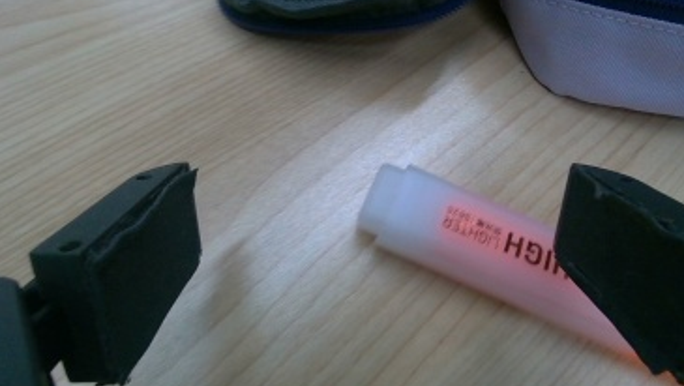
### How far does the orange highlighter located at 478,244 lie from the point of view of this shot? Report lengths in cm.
10.9 centimeters

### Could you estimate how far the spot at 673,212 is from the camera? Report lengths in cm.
6.7 centimeters

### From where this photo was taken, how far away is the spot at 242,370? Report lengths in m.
0.109 meters

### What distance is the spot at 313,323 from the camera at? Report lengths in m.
0.114 meters

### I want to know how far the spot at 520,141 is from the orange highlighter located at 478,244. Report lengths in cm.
5.0 centimeters

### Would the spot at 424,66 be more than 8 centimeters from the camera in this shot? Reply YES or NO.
YES

